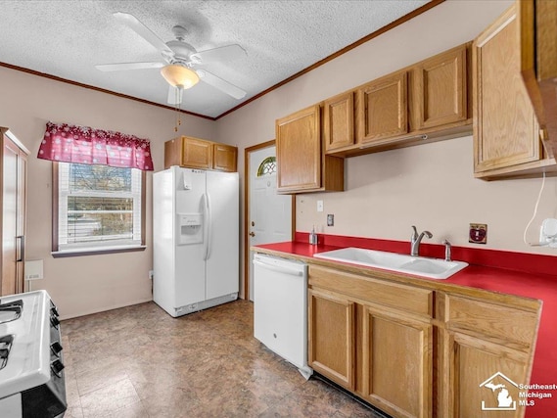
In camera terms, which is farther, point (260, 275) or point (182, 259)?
point (182, 259)

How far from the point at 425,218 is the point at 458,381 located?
1.06 metres

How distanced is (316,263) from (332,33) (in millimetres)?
1959

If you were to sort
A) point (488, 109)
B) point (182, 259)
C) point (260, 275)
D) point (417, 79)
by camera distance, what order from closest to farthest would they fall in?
1. point (488, 109)
2. point (417, 79)
3. point (260, 275)
4. point (182, 259)

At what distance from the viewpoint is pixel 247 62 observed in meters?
2.75

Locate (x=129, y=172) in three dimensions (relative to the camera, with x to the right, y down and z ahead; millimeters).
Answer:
(-2001, -485, 3504)

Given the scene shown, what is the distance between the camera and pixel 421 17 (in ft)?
6.88

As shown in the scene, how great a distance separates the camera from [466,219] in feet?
6.18

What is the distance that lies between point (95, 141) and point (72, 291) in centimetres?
181

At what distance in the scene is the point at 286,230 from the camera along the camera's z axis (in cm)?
325

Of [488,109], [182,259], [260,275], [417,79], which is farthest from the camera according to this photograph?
[182,259]

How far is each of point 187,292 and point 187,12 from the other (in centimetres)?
282

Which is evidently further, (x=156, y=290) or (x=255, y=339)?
(x=156, y=290)

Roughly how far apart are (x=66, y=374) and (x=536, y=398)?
9.11 ft

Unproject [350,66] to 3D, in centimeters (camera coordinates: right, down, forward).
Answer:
(67, -134, 256)

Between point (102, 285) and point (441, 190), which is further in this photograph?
point (102, 285)

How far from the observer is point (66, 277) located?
301 cm

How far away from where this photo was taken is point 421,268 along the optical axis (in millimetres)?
1971

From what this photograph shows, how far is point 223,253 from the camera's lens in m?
3.59

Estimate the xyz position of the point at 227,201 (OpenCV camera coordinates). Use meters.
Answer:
(-0.70, -0.11, 3.63)

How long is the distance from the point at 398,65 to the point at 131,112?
3.20 m

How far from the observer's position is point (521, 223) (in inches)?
66.0

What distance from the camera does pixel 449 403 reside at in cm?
141
